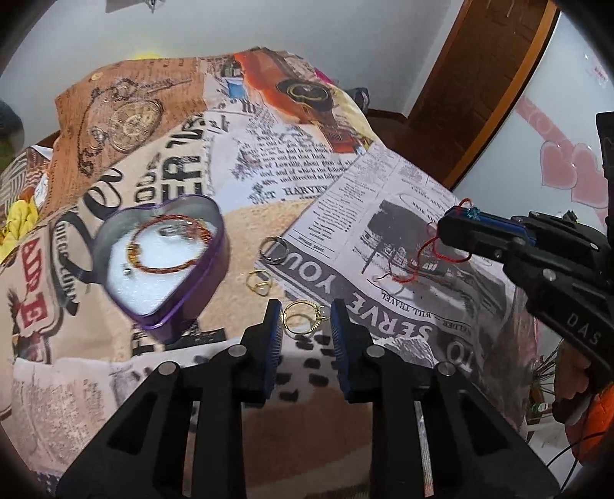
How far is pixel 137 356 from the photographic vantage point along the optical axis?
105 millimetres

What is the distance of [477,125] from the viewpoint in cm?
120.1

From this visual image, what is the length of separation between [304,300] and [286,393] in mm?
64

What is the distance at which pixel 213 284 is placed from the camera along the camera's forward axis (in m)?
0.14

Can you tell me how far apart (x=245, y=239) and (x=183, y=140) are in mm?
157

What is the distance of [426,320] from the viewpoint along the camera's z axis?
0.486ft

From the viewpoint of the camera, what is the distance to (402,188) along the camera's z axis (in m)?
0.25

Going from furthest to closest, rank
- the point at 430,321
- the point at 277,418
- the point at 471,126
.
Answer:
the point at 471,126
the point at 430,321
the point at 277,418

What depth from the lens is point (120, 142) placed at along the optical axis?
31.1 centimetres

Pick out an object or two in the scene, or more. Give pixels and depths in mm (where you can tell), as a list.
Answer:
- gold wire ring [259,283]
- bed cover [269,161]: 233 mm
- beaded bangle [171,244]
- silver ring [273,248]
- heart-shaped tin [163,265]: 127 mm

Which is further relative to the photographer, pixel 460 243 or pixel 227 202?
pixel 227 202

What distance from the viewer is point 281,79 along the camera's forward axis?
51.9 cm

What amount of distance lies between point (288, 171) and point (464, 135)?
5.890 ft

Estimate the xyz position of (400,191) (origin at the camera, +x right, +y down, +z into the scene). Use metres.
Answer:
(0.105, -0.063, 0.248)

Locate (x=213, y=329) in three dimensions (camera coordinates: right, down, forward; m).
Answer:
(-0.057, 0.050, 0.129)

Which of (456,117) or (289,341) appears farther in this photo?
(456,117)

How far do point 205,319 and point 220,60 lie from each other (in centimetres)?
75.0

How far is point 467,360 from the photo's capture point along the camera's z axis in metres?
0.12
